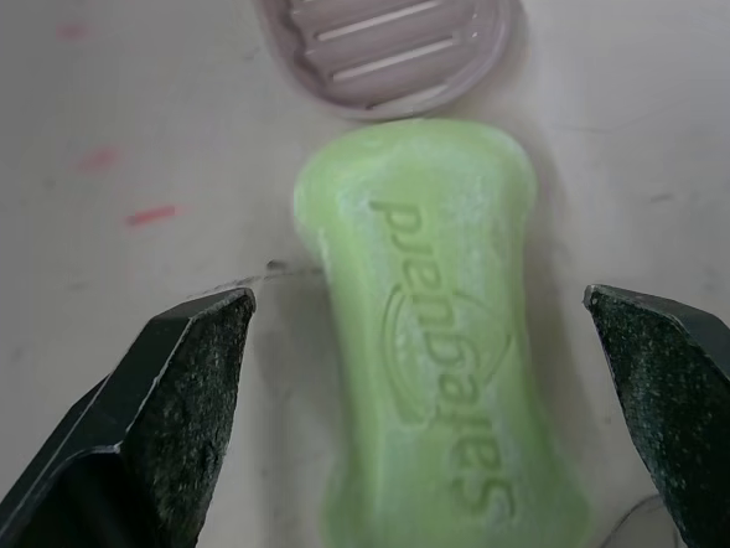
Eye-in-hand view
The depth of the point at (420, 32) is 12.6 centimeters.
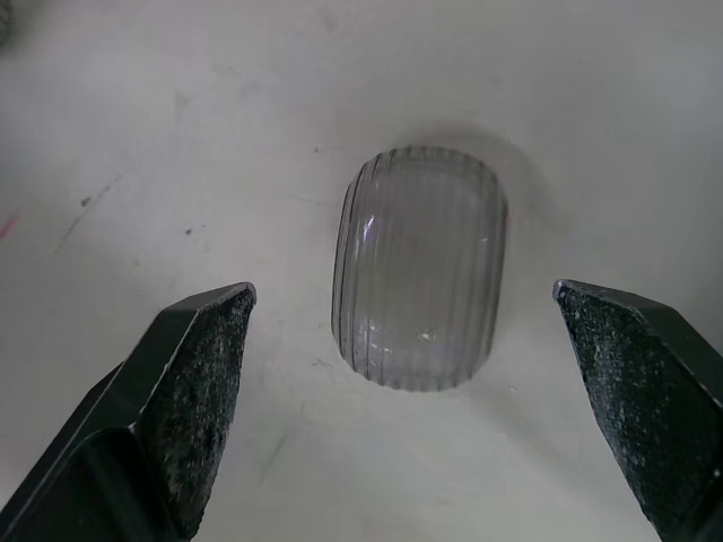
The depth of the point at (158, 366) is 6.3 centimeters.
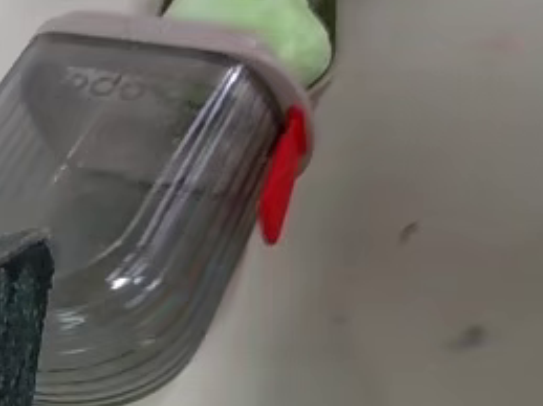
The depth of the point at (520, 3) is 24.1 centimeters.
